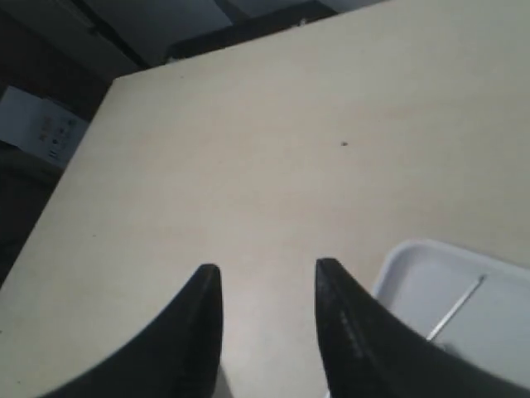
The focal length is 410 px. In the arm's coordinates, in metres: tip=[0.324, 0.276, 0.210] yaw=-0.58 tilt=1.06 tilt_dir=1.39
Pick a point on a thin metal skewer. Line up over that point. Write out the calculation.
Thin metal skewer: at (472, 289)
Spot straight below the gripper: (451, 387)
Gap right in the image ≈ 0.030 m
Gap up in the image ≈ 0.064 m
Image right, in the arm's axes = (cos(yaw), sin(yaw)) = (cos(-0.58), sin(-0.58)) = (0.836, -0.548)
Image up, in the arm's axes = (-sin(yaw), cos(yaw)) = (0.548, 0.836)
Move = gap right · image right + gap up · image up = 0.030 · (0.836, -0.548) + 0.064 · (0.548, 0.836) = (0.060, 0.037) m
Target = tip + move = (0.324, 0.276) + (0.060, 0.037) = (0.384, 0.313) m
Length of the move = √(0.060² + 0.037²) = 0.070 m
Lined up before the move (within 0.02 m)? 0.070 ≥ 0.02, so no
